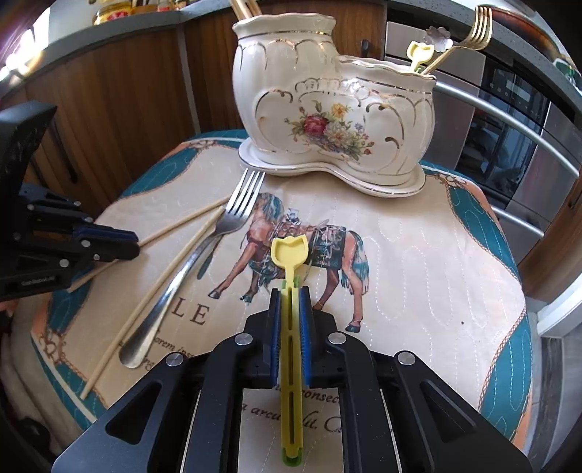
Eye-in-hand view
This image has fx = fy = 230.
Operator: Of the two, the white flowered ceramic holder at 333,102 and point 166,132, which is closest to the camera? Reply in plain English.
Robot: The white flowered ceramic holder at 333,102 is closest.
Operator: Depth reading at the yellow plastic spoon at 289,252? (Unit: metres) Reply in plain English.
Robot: The camera is 0.149 meters from the yellow plastic spoon at 289,252.
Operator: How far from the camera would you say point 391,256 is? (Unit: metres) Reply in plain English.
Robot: 0.149 meters, roughly.
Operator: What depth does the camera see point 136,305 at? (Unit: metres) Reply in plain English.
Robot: Estimated at 0.126 meters.
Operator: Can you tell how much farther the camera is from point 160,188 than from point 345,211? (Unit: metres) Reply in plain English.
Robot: Something like 0.035 meters.
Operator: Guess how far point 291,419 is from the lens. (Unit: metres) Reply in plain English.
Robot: Point 291,419 sits about 0.076 meters away.
